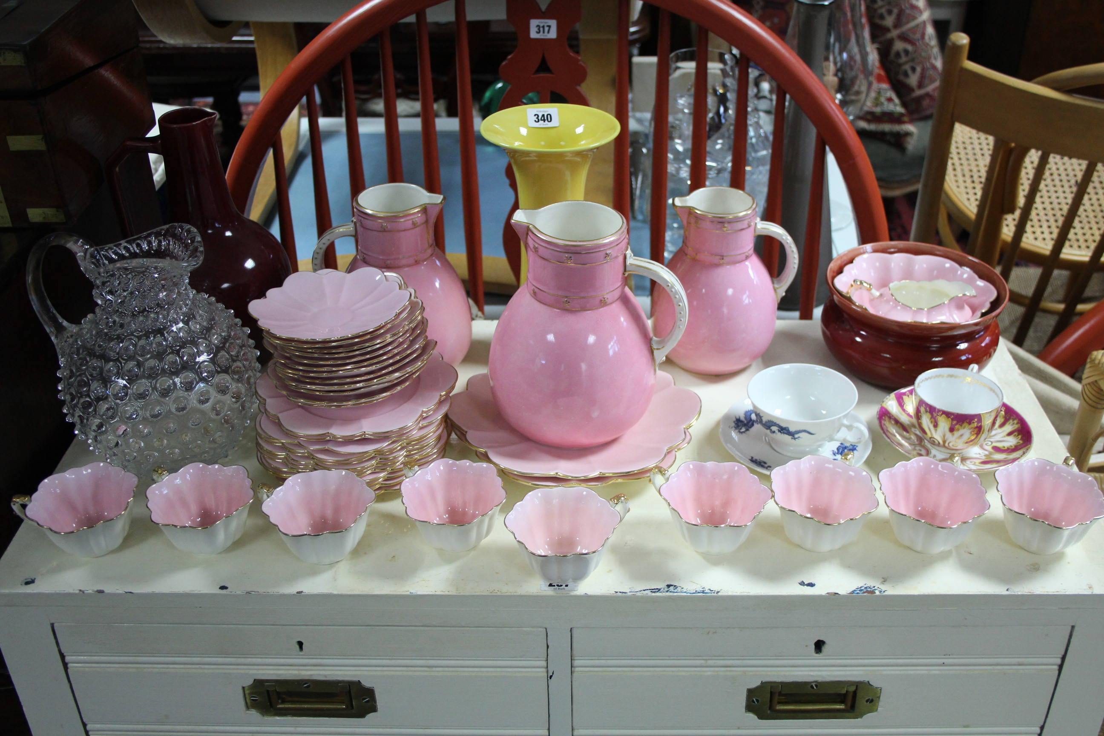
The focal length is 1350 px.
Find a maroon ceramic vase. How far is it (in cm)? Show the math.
Pixel: (210, 213)
Endpoints: (159, 118), (265, 352)
Apparent span = √((265 − 159)² + (352 − 118)²) = 257 px
Physical span ≈ 24.3 cm
Distance = focal length × physical span / apparent span = 1350 × 24.3 / 257 = 127.6 cm
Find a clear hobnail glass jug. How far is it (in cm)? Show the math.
Pixel: (150, 354)
Endpoints: (73, 235), (199, 460)
Apparent span = √((199 − 73)² + (460 − 235)²) = 258 px
Physical span ≈ 22.7 cm
Distance = focal length × physical span / apparent span = 1350 × 22.7 / 258 = 118.8 cm
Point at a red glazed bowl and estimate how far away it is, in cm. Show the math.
Pixel: (907, 341)
Endpoints: (820, 330), (995, 321)
Apparent span = √((995 − 820)² + (330 − 321)²) = 175 px
Physical span ≈ 17.1 cm
Distance = focal length × physical span / apparent span = 1350 × 17.1 / 175 = 131.9 cm
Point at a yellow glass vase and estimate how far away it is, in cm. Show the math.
Pixel: (550, 151)
Endpoints: (521, 279), (592, 107)
Apparent span = √((592 − 521)² + (279 − 107)²) = 186 px
Physical span ≈ 17.7 cm
Distance = focal length × physical span / apparent span = 1350 × 17.7 / 186 = 128.5 cm
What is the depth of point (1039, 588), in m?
1.13
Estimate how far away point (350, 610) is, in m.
1.15
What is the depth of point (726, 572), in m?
1.15
